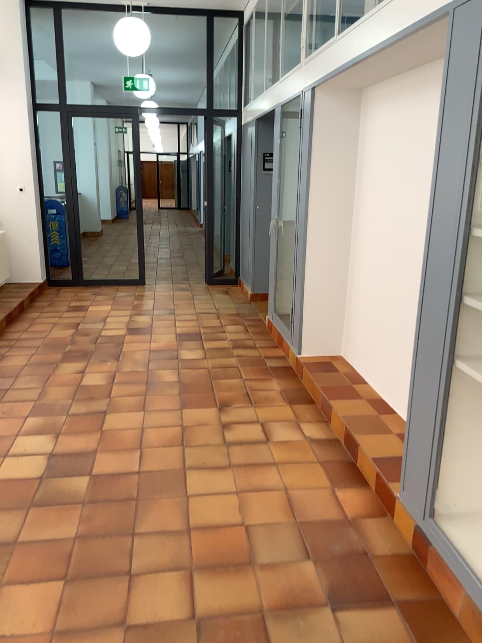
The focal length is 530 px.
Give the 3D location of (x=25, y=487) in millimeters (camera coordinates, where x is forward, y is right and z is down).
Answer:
(2686, -1082, 870)

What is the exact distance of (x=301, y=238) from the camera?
4.34 meters

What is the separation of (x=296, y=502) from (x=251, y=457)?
0.47 m

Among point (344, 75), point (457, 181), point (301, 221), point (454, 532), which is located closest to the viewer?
point (457, 181)

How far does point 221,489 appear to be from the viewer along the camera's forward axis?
2.69m

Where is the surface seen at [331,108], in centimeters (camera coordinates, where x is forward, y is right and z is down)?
(394, 67, -152)

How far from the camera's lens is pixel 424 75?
9.54 feet

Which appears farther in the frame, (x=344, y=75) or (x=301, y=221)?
(x=301, y=221)

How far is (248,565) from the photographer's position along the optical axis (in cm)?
219

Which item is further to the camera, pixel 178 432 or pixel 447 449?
pixel 178 432

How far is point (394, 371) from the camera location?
10.8ft

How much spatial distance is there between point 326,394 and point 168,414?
1110 mm

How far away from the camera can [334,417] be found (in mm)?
3389

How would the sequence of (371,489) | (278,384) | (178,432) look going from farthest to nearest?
(278,384) > (178,432) > (371,489)

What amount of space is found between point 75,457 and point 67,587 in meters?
0.99

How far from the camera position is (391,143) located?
11.1ft

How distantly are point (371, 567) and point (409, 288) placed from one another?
5.11 ft

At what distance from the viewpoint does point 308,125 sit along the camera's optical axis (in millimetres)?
4129

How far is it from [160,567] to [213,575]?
0.22 metres

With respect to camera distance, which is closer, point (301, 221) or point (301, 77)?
point (301, 77)

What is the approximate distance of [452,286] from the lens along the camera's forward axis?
206cm

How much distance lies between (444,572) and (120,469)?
1.64m

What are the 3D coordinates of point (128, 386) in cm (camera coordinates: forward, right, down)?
(394, -83, 53)
